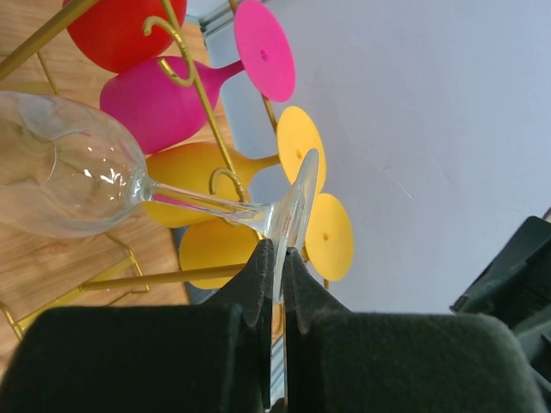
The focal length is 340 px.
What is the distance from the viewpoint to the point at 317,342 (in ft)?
0.121

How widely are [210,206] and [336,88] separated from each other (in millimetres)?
567

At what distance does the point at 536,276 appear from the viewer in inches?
9.75

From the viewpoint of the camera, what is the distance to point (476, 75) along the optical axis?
546 mm

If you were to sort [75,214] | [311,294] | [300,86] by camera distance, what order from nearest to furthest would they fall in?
1. [311,294]
2. [75,214]
3. [300,86]

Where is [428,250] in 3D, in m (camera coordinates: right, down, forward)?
(0.290, 0.081, 0.659)

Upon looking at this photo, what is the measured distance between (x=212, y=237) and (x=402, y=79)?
465 millimetres

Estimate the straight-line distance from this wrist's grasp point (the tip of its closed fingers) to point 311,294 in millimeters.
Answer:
60

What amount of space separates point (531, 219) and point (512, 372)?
289mm

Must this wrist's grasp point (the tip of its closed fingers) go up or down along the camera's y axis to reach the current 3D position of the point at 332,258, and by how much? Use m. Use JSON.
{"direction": "down", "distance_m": 0.024}

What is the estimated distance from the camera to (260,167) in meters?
0.297

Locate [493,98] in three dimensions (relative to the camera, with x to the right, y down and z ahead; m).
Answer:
(0.348, -0.182, 0.543)

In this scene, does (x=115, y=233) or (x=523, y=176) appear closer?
(x=115, y=233)

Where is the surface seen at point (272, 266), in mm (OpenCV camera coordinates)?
(-3, 19, 115)

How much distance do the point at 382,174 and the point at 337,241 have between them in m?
0.402

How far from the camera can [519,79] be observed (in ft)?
1.709

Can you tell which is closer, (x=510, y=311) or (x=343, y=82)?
(x=510, y=311)

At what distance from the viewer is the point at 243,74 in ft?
2.442

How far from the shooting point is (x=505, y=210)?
0.577 m

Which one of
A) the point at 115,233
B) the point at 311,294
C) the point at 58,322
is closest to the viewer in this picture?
the point at 58,322

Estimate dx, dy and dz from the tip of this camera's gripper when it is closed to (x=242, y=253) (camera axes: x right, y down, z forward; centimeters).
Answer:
(-3.6, 2.3, 16.8)

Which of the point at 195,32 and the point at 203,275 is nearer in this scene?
the point at 203,275

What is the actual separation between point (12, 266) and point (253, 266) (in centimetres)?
39.5

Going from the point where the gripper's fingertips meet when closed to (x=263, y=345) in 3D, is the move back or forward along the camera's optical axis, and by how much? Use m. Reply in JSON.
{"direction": "back", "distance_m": 0.101}

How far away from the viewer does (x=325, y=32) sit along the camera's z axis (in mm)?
639

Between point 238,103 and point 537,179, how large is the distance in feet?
1.961

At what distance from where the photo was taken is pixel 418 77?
586 millimetres
